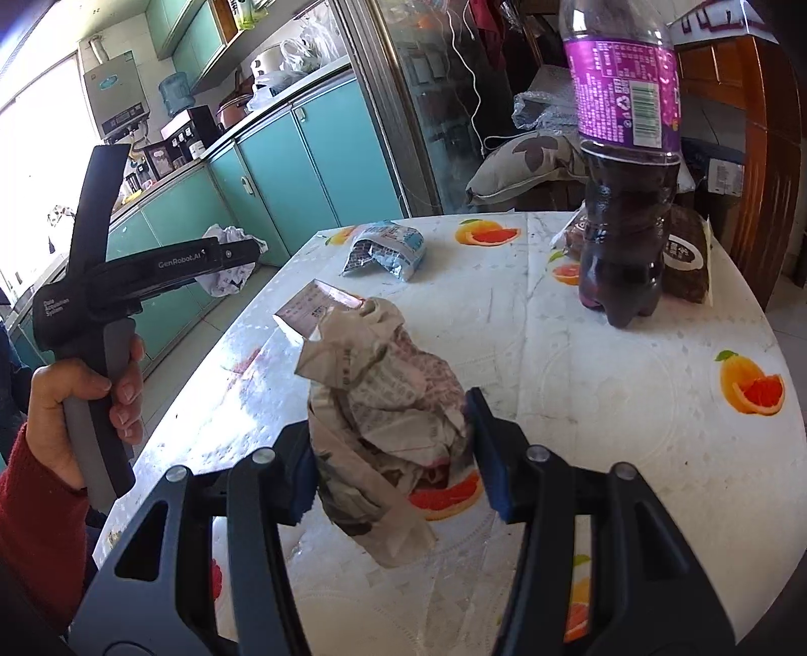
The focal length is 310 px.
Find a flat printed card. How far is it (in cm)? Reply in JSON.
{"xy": [313, 308], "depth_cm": 25.2}
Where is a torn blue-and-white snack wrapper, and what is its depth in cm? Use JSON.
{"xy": [389, 248], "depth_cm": 28.8}
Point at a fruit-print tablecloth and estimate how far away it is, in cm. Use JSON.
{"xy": [606, 379], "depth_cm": 15.1}
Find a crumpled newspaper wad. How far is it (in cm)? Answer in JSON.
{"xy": [389, 399], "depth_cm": 9.1}
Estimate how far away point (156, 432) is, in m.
0.217
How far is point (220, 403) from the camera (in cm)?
22.6
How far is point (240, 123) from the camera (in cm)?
88.8
